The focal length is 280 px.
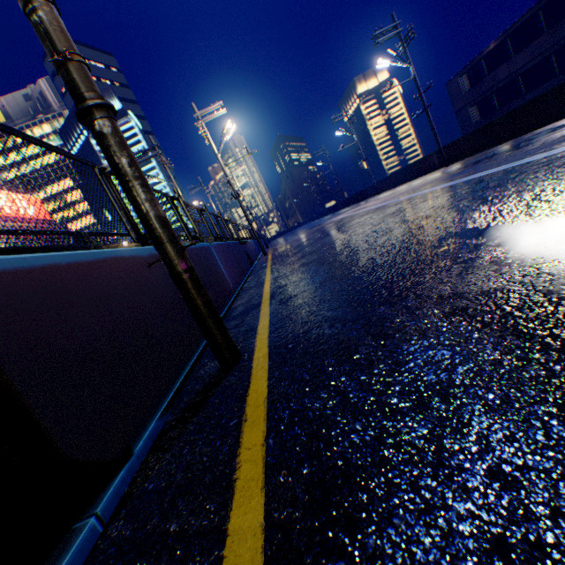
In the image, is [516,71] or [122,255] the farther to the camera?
[516,71]

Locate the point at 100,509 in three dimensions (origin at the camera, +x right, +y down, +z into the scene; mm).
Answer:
(-819, 1022, 1270)

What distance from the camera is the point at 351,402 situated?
1.28 m

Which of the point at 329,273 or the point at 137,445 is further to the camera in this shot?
the point at 329,273

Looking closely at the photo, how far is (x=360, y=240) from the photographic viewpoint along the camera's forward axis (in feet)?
18.8

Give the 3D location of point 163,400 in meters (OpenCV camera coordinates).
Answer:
(-0.91, 0.90, 2.17)

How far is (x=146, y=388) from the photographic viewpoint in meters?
2.14

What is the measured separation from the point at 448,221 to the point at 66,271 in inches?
166

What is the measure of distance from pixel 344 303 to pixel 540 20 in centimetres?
3105

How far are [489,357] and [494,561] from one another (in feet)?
2.41

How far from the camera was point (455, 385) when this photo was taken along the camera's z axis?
3.60ft

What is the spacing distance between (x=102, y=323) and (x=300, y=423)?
158 centimetres

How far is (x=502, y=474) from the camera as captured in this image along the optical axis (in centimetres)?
75

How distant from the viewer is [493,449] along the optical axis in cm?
81

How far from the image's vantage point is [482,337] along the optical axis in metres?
1.29

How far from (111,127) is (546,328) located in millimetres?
2886

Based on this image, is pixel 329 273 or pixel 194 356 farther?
pixel 329 273

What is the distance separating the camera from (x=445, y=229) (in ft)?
11.2

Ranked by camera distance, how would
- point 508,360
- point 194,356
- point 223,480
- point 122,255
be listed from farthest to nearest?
1. point 194,356
2. point 122,255
3. point 223,480
4. point 508,360

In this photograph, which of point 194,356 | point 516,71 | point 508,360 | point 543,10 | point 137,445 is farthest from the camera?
point 516,71

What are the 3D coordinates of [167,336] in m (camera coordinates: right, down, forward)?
(-1.14, 0.54, 2.79)

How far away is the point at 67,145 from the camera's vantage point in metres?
78.1

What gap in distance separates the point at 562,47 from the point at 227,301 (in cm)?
2903
